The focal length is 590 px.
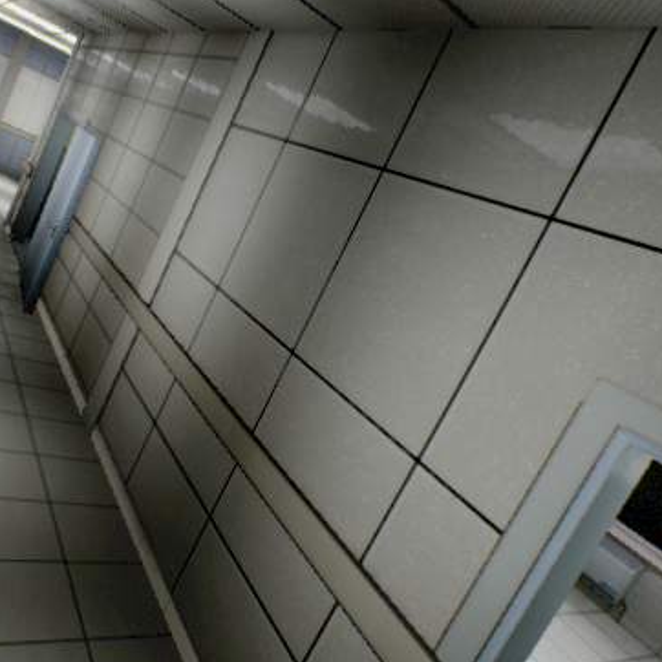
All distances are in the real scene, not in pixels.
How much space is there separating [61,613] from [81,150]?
4877mm

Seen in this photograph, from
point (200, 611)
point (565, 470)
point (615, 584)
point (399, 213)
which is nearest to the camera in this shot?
point (565, 470)

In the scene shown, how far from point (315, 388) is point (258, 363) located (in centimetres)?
48

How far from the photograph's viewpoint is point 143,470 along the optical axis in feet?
12.3

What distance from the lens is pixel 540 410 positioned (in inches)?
80.5

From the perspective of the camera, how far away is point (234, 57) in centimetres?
425

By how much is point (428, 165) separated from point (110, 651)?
107 inches

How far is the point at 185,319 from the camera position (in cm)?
383

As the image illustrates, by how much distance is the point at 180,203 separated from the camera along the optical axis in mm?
4258

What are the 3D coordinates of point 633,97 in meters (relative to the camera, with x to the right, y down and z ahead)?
(0.99, -0.78, 2.06)

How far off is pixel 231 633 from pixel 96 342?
286cm

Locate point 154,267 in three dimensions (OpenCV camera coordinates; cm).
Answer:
(-136, -49, 430)

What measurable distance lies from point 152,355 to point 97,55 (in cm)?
535

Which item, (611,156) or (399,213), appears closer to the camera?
(611,156)

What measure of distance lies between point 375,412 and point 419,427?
0.23 m

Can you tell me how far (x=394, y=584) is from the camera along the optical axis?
2.28 meters

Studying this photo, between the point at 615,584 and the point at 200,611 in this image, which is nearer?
the point at 200,611

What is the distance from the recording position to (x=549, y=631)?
5.44 meters

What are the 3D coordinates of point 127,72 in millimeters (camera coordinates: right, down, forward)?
(-2296, -2912, 6111)

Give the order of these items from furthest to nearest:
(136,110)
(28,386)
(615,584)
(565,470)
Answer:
(615,584) > (136,110) > (28,386) > (565,470)

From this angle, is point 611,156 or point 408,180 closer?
point 611,156

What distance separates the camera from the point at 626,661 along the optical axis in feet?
18.7

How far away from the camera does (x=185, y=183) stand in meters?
4.27
